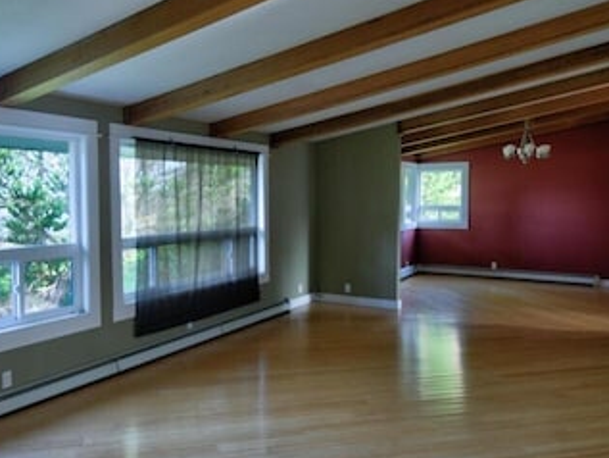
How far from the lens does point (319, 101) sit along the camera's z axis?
473 centimetres

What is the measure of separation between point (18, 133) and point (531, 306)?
632cm

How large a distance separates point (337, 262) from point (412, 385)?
10.3 ft

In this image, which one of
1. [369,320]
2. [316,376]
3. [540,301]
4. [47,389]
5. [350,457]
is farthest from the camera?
[540,301]

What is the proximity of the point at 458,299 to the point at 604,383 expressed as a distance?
3372mm

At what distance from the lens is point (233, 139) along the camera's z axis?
5.62 m

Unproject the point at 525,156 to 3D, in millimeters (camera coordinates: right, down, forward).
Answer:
(3182, -1077, 7682)

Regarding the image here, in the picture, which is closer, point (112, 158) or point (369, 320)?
point (112, 158)

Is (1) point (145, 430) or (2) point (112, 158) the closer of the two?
(1) point (145, 430)

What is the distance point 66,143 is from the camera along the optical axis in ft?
12.6

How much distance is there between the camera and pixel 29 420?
11.1 ft

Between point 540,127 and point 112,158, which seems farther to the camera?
point 540,127

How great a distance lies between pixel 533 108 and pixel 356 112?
8.72 ft

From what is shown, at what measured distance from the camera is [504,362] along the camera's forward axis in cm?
475

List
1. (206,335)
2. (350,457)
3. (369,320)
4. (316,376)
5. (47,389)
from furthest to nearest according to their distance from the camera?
(369,320)
(206,335)
(316,376)
(47,389)
(350,457)

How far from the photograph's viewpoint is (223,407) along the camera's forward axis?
12.2ft

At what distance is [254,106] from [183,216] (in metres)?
1.24

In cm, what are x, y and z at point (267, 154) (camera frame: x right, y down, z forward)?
(-45, -90, 614)

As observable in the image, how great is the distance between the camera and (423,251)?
10.0 metres

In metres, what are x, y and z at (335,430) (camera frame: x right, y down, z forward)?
(0.18, 1.24, 3.38)

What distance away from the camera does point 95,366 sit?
4.06 m

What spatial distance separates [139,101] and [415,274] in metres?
6.81

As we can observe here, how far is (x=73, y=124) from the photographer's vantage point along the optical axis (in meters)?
3.76
